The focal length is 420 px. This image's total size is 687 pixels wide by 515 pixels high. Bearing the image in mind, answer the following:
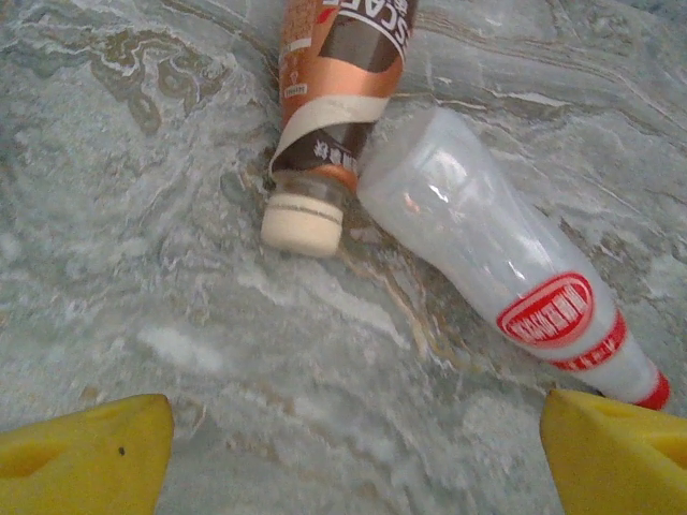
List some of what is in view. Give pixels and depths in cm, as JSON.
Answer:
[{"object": "loose bottles", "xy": [494, 258], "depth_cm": 17.3}]

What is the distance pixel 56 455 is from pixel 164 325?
0.10 m

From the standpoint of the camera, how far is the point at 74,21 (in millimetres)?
173

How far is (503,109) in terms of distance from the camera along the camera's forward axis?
0.867 ft

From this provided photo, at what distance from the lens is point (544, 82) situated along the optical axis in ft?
0.94

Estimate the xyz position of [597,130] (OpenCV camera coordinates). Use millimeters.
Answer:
(178, -92, 299)

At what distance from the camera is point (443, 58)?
253 mm

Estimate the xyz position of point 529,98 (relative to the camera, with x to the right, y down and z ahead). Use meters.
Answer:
(0.120, -0.106, 0.277)

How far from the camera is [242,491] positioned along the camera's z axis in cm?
16.2

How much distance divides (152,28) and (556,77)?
0.26 metres

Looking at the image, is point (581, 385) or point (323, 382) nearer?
point (323, 382)

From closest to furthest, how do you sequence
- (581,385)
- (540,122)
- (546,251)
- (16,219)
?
1. (16,219)
2. (546,251)
3. (581,385)
4. (540,122)

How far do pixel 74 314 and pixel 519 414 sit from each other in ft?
0.69

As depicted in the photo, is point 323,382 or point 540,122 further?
point 540,122

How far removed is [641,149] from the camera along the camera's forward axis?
316 millimetres

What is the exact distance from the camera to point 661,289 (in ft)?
0.95

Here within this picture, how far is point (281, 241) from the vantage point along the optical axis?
16.8 cm

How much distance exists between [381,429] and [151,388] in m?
0.10
